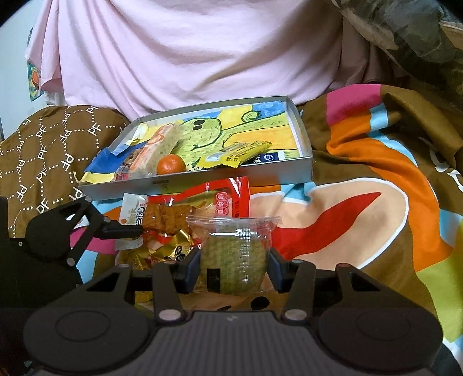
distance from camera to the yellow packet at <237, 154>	23 cm
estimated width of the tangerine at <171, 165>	4 cm
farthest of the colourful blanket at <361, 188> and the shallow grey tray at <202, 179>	the shallow grey tray
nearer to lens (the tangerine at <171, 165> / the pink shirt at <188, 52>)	the tangerine
